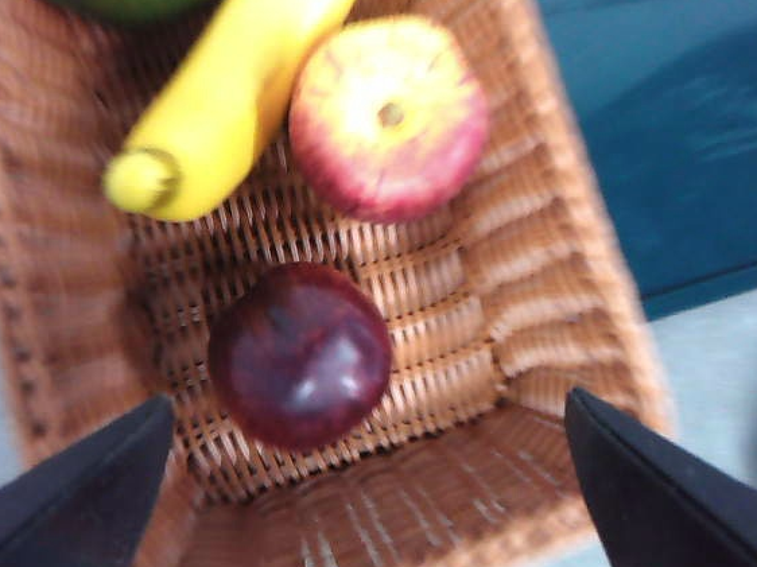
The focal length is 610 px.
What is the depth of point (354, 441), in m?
0.241
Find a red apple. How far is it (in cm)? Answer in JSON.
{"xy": [388, 117], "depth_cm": 19.6}
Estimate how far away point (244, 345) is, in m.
0.186
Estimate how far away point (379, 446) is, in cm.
24.6
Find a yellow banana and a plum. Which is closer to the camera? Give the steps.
Yellow banana: pixel (241, 73), depth ≈ 20.6 cm
Plum: pixel (301, 357), depth ≈ 18.4 cm
Depths: 18.4 < 20.6
Answer: plum
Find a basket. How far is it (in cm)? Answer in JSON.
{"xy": [53, 208], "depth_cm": 20.0}
